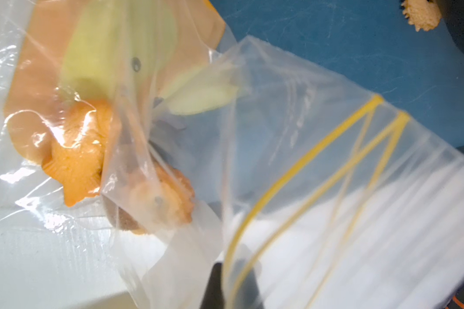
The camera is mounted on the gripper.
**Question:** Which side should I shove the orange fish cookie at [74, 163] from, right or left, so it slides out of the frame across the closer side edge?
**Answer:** right

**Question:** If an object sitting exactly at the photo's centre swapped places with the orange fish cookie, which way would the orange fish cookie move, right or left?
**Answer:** right

